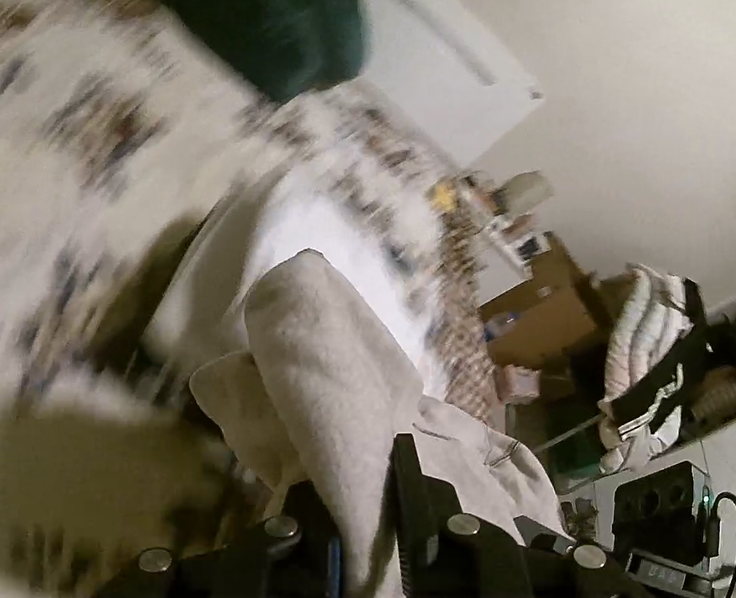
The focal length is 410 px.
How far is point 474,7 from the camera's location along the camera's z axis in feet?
4.058

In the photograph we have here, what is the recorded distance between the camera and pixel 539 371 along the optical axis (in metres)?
2.061

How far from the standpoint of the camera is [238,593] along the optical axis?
5.6 cm

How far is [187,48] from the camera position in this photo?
2.236 feet

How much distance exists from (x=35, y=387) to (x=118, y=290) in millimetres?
144

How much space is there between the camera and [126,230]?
1.399 feet

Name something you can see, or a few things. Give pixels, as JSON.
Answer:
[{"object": "pale grey garment", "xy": [324, 366]}]

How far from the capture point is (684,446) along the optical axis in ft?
6.206

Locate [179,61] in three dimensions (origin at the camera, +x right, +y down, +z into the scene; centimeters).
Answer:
(-36.3, -47.4, 64.5)

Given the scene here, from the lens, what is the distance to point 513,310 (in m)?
1.885

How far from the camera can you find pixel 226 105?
684mm

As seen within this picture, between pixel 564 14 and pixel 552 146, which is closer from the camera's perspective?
pixel 564 14

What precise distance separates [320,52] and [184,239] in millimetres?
702

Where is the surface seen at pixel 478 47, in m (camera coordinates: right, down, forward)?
(0.416, -0.973, 1.321)

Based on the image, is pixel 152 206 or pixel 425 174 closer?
pixel 152 206

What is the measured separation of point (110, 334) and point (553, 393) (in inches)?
87.44

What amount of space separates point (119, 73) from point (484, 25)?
1338 mm

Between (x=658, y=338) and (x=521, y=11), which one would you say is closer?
(x=521, y=11)
